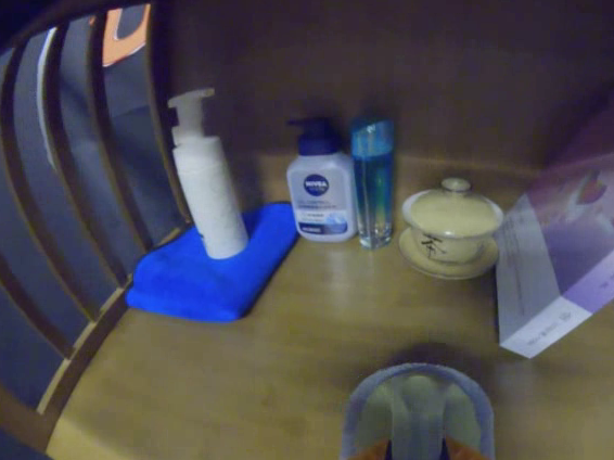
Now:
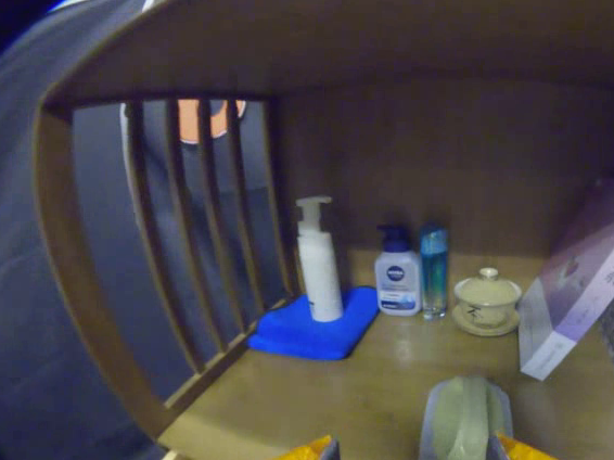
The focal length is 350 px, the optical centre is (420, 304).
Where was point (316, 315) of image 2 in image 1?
[210, 250]
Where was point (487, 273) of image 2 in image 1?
[453, 186]
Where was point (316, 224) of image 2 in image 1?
[198, 127]
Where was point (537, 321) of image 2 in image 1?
[528, 267]
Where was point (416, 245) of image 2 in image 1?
[346, 145]
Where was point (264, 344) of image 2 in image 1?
[144, 302]
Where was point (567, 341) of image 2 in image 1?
[579, 310]
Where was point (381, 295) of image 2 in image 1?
[298, 215]
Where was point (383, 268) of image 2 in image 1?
[298, 178]
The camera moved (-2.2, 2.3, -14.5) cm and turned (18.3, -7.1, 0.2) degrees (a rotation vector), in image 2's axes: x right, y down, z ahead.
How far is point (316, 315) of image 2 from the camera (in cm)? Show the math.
Same point in image 1: (210, 250)
Lens distortion: too large to triangulate
Depth ~ 44.6 cm
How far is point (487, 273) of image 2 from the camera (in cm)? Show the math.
Same point in image 1: (453, 186)
Lens distortion: too large to triangulate
Depth ~ 42.1 cm
